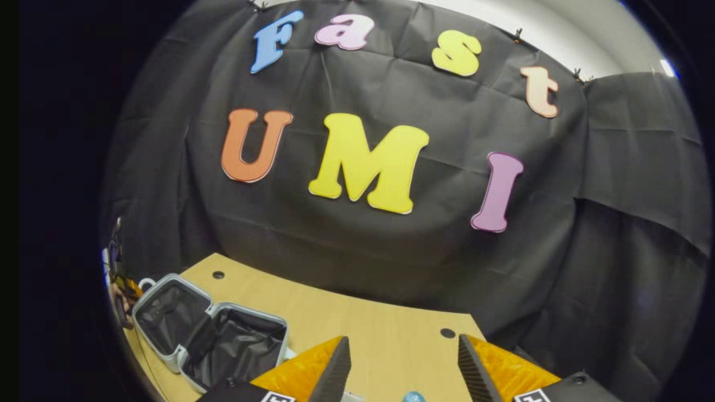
the spot at [211, 185]/the table seen at [388, 319] closer to camera: The table seen at [388, 319]
camera-to-spot at [494, 312] distance: 0.783 m
measured depth of the spot at [461, 160]: 0.768 m
distance from camera to the spot at [441, 131]: 0.773 m
dist the table seen at [388, 319] to the spot at [211, 185]: 0.851 m
estimated 3D distance, the spot at [494, 312] to the spot at [441, 131]: 0.797 m
depth reading for the spot at [251, 216]: 0.853 m
